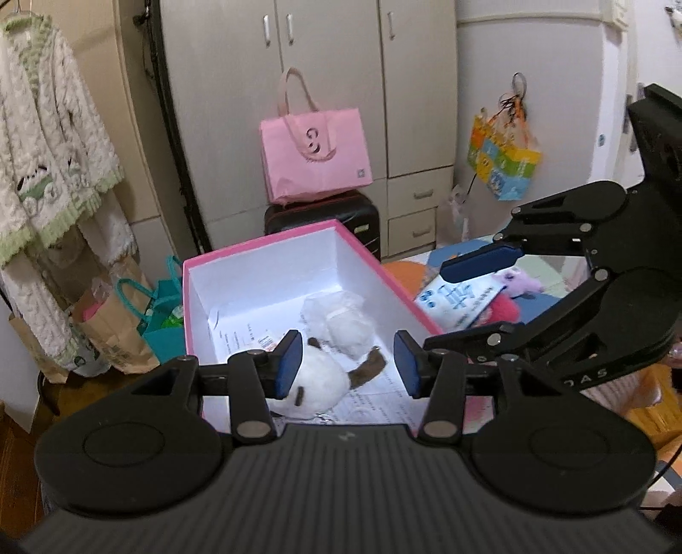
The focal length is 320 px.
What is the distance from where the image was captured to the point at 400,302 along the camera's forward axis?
301mm

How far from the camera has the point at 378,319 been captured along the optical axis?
36.3cm

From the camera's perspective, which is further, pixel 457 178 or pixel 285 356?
pixel 457 178

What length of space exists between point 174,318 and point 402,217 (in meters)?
0.977

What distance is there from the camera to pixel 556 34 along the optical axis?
57.6 cm

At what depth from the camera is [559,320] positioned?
116 millimetres

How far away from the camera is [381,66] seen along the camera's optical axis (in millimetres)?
944

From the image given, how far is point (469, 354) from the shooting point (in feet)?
0.482

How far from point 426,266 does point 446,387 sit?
434 millimetres

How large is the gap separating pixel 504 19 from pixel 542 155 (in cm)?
50.6

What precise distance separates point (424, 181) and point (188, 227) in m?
1.013

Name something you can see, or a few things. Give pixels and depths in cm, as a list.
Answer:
- pink box (294, 238): 39.8 cm
- small pink-purple toy (522, 283): 40.3 cm
- blue-and-white printed pack (458, 295): 37.2 cm
- red plush (504, 308): 36.4 cm

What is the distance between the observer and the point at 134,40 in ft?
2.403

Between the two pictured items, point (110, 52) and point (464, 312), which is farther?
point (110, 52)

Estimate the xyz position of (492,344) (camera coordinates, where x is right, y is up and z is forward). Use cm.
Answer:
(6.9, -3.8, 13.4)

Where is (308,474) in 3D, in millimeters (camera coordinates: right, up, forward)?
(-6, -36, 45)

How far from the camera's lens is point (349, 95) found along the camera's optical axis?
3.170ft

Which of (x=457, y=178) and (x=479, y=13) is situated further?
(x=457, y=178)
